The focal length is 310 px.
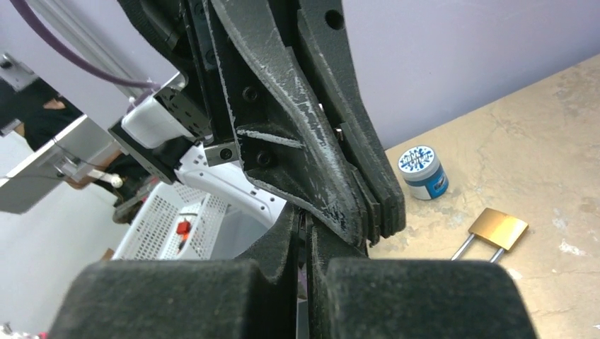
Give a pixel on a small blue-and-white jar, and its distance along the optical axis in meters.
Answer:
[422, 171], 0.475 meters

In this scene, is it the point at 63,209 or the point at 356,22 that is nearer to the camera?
the point at 356,22

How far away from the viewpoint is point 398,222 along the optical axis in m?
0.09

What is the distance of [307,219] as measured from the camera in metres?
0.12

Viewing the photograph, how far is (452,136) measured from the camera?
58.4 cm

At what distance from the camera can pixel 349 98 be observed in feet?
0.33

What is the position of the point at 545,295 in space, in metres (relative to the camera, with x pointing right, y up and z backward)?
(0.269, -0.136, -0.340)

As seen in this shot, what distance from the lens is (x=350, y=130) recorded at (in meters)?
0.10

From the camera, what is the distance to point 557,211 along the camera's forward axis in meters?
0.39

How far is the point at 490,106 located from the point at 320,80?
59.8 cm

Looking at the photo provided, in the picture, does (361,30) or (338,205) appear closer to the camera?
(338,205)

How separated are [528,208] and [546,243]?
0.184 ft

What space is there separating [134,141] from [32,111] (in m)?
0.74

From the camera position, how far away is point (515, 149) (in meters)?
0.49

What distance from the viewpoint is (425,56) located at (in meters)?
0.57

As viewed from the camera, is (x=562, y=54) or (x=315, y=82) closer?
(x=315, y=82)

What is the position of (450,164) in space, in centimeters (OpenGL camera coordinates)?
(25.6, 1.8, -54.2)

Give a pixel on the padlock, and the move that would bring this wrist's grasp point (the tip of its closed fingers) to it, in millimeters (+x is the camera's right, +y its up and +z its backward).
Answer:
[499, 229], offset (258, -58, -254)

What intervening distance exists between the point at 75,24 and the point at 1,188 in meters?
0.67
